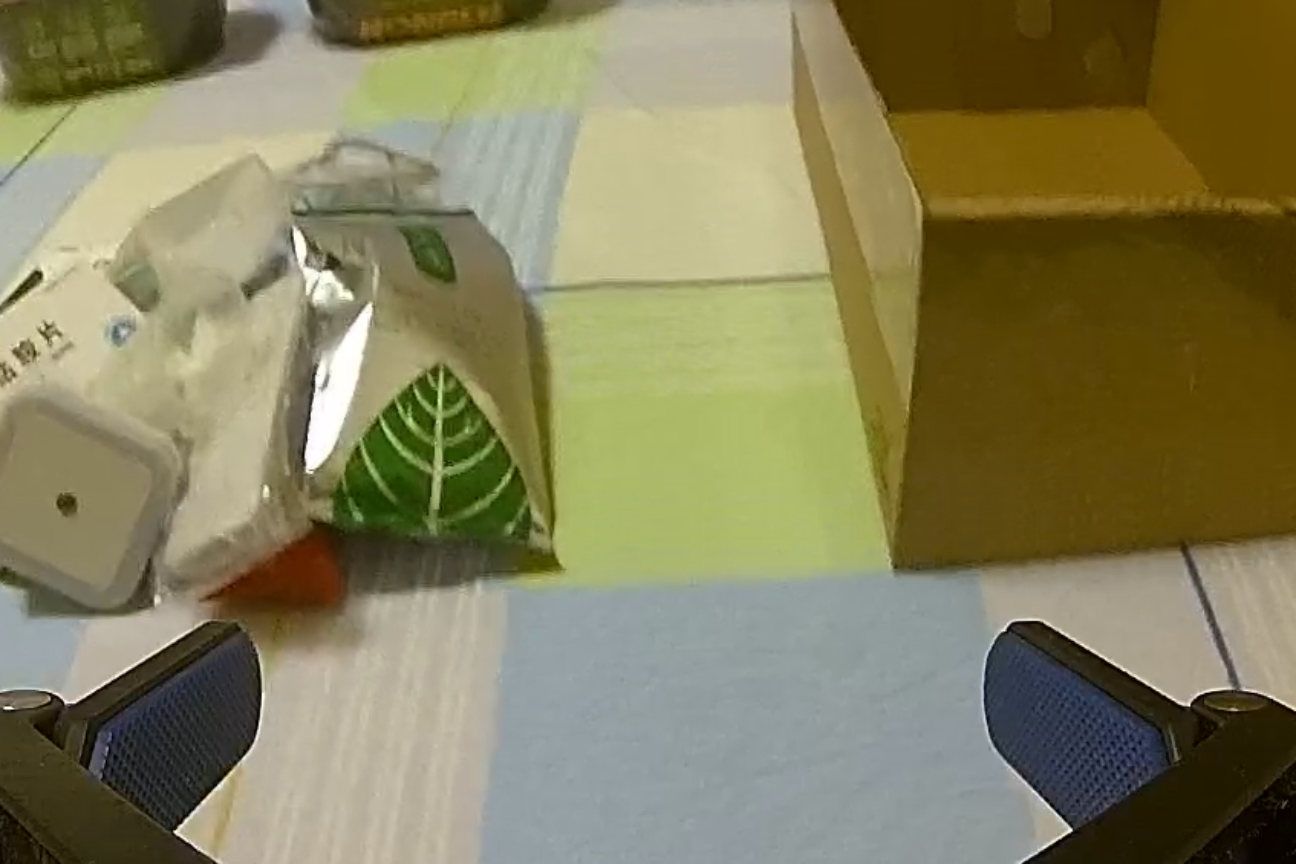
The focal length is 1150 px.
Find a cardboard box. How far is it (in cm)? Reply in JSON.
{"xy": [1171, 260], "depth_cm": 27.7}
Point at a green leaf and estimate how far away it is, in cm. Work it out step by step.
Pixel: (432, 468)
Opposite edges: (434, 537), (446, 369)
Size in pixels = sqrt((446 - 434)^2 + (537 - 369)^2) = 168 px
Real size ≈ 5.8 cm
Distance from the camera = focal length * real size / size in pixels = 1150 * 5.8 / 168 = 39.7 cm
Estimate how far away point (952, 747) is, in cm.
29.7
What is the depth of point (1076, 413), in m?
0.309
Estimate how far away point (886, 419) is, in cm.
34.9
